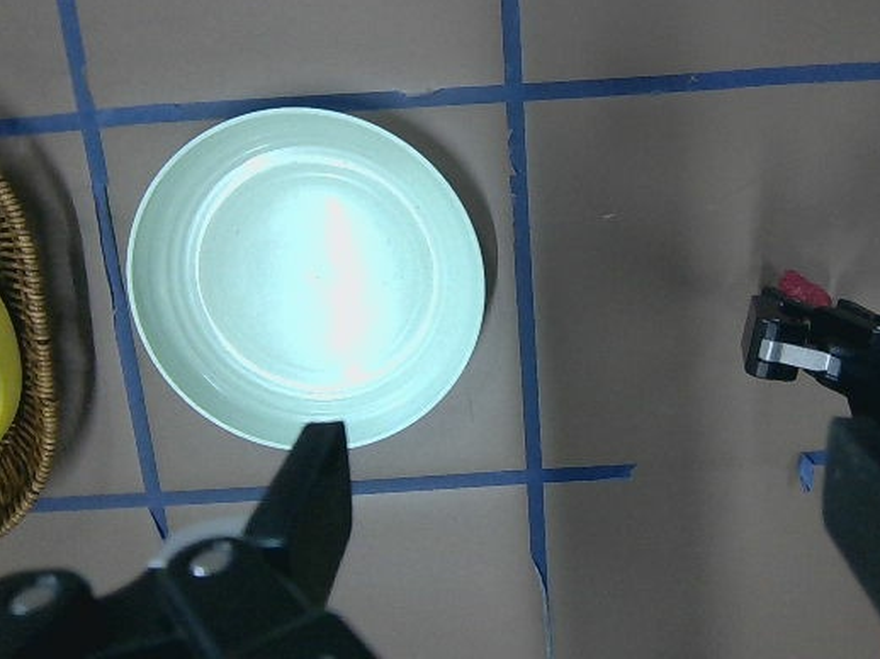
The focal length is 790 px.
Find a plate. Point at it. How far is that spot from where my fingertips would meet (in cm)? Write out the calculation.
Where the fingertips would meet: pixel (585, 441), depth ≈ 15.9 cm
Plate: pixel (304, 269), depth ≈ 45.7 cm
Forward = object depth − fingertip depth = 45.7 − 15.9 = 29.8 cm
Right of the fingertips ≈ -14.0 cm
Down from the fingertips ≈ -2.7 cm
Total distance = √(forward² + right² + down²) = √(29.8² + (-14.0)² + (-2.7)²) = 33.0 cm
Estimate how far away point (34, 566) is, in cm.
50.3
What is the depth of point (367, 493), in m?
0.497
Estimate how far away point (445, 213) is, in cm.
44.4
